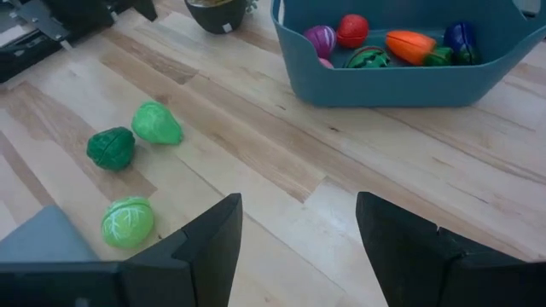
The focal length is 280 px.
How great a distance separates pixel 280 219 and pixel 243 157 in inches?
3.59

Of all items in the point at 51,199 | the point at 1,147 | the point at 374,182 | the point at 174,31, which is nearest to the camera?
the point at 374,182

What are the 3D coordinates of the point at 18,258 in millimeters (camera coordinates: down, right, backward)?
(105, -259, -278)

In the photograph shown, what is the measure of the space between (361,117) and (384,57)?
7.4 cm

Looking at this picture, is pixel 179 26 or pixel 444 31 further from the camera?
pixel 179 26

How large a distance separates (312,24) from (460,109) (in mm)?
236

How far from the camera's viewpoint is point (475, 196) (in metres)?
0.277

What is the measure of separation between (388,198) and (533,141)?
17.8 cm

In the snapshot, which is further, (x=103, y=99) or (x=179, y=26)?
(x=179, y=26)

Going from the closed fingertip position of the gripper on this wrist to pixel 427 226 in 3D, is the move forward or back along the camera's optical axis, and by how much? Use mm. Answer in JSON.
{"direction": "back", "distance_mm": 35}

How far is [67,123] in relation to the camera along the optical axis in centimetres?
40.5

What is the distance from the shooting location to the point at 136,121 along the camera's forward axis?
334mm

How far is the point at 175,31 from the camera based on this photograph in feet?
1.668

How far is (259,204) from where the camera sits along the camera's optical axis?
30.0 cm

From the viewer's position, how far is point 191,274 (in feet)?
0.190

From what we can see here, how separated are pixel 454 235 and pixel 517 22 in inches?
14.26

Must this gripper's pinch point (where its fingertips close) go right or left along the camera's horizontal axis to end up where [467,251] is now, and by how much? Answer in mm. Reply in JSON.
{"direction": "right", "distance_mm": 32}

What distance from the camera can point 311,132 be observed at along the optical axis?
0.344 m

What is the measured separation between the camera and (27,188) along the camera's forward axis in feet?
1.139

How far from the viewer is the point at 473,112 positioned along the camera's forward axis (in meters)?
0.332

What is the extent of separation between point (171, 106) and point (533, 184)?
0.439m

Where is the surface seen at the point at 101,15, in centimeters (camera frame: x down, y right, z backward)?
(-27.0, -33.2, -52.9)

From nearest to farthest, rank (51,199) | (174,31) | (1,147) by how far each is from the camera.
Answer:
1. (51,199)
2. (1,147)
3. (174,31)

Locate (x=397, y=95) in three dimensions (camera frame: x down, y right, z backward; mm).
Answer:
(-70, 144, -321)

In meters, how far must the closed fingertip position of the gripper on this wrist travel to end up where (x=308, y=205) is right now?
0.188

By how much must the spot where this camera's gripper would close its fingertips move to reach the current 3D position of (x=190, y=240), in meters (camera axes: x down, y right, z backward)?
(0.002, -0.031, 0.042)
